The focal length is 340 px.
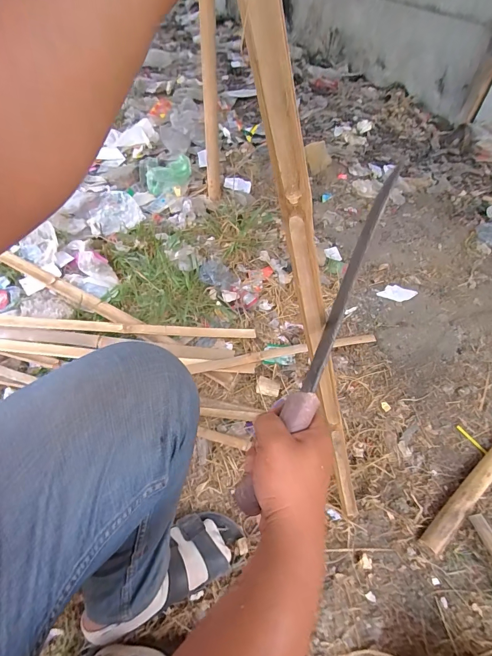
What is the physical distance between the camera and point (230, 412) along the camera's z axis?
0.76 m

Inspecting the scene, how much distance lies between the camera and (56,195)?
252mm

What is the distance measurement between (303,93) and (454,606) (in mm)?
2019

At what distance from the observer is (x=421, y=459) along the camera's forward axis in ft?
2.33

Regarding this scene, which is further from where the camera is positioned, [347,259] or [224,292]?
[347,259]

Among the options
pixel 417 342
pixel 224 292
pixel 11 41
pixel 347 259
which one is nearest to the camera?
pixel 11 41

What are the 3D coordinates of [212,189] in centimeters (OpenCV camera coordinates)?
(-11.8, -48.8, 119.8)

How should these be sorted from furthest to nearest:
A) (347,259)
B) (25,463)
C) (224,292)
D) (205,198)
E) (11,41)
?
(205,198), (347,259), (224,292), (25,463), (11,41)

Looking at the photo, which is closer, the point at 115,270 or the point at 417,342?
the point at 417,342

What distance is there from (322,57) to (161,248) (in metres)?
2.12

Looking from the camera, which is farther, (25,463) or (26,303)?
(26,303)

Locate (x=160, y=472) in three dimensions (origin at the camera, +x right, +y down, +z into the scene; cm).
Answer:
(-8.8, 14.9, 35.2)

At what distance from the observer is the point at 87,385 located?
0.35m

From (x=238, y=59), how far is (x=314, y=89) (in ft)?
2.41

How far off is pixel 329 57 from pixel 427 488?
2591 millimetres

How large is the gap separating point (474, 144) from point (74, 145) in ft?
5.73

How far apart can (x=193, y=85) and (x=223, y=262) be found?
1.29 metres

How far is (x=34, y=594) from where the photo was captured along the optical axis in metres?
0.29

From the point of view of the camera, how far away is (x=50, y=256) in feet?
3.35

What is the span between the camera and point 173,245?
1.05 meters

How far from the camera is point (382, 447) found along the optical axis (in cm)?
72.5

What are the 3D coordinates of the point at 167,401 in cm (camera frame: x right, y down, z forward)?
(-8.4, 7.9, 36.4)

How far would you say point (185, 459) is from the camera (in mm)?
417
